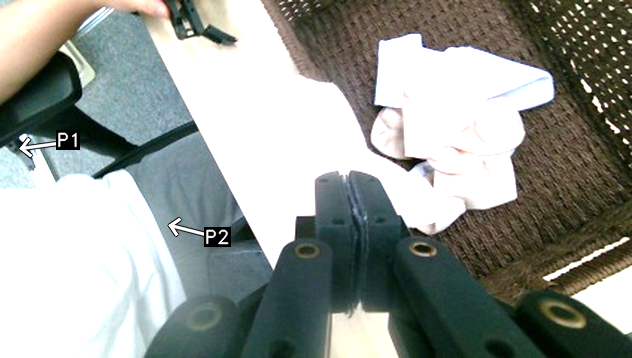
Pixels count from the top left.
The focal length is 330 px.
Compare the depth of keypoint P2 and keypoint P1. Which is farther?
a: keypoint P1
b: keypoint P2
a
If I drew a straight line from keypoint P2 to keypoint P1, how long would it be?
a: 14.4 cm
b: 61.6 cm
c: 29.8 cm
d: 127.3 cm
d
